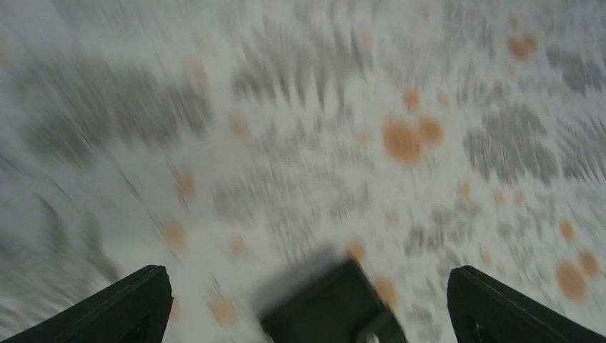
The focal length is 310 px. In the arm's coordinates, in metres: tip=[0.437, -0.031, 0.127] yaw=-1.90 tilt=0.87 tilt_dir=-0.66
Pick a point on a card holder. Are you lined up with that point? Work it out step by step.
Card holder: at (335, 312)
Going straight down, the gripper lands at: (242, 287)
Gap right in the picture ≈ 0.056 m
Gap up in the picture ≈ -0.016 m
Picture right, in the arm's axes = (cos(yaw), sin(yaw)) = (cos(-1.90), sin(-1.90)) = (-0.323, -0.946)
Picture up, in the arm's axes = (-sin(yaw), cos(yaw)) = (0.946, -0.323)
Move = gap right · picture right + gap up · picture up = 0.056 · (-0.323, -0.946) + (-0.016) · (0.946, -0.323) = (-0.033, -0.048) m
Goal = tip + move = (0.437, -0.031) + (-0.033, -0.048) = (0.404, -0.079) m
Distance to move = √((-0.033)² + (-0.048)²) = 0.058 m
Lined up (within 0.02 m)? 0.058 ≥ 0.02, so no
